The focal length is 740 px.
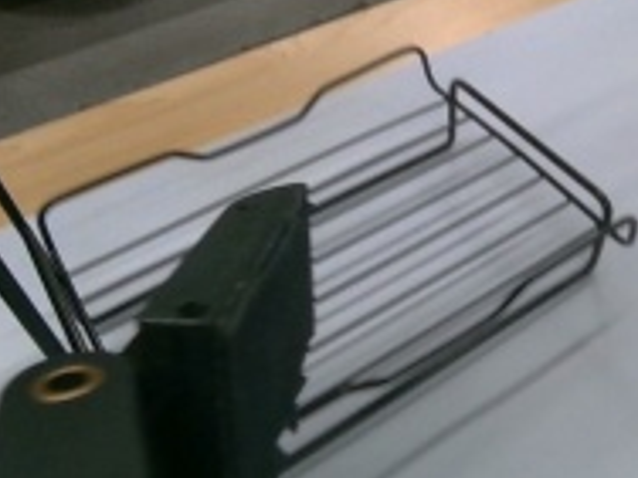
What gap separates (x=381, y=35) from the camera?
0.49m

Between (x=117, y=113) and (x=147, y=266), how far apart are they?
0.14 meters

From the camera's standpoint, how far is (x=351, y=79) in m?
0.45

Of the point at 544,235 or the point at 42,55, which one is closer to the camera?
the point at 544,235

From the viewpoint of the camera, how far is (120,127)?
44.9cm

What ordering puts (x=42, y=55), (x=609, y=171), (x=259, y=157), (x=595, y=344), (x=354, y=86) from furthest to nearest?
(x=42, y=55), (x=354, y=86), (x=259, y=157), (x=609, y=171), (x=595, y=344)

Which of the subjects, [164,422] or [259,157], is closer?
[164,422]

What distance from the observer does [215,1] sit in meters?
1.64

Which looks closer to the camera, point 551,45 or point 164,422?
point 164,422

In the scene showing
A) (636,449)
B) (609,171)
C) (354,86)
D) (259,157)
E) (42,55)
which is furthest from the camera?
(42,55)

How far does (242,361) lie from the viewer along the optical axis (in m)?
0.07

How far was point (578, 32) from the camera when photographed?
444 millimetres

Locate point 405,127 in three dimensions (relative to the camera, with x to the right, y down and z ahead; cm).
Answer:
(4.8, -6.1, 39.6)

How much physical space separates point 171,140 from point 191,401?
37.4 centimetres

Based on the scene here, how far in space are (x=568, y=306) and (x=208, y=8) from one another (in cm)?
146.7

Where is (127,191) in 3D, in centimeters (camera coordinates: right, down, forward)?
(-9.4, -2.5, 38.8)

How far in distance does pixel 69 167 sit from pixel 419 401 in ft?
0.81

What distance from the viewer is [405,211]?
35.7 cm

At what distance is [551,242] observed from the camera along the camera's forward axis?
0.33m

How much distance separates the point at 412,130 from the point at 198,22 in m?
1.30

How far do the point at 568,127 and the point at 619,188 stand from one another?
52mm

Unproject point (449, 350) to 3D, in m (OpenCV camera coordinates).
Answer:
(0.054, 0.046, 0.302)

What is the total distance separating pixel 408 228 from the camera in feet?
1.14
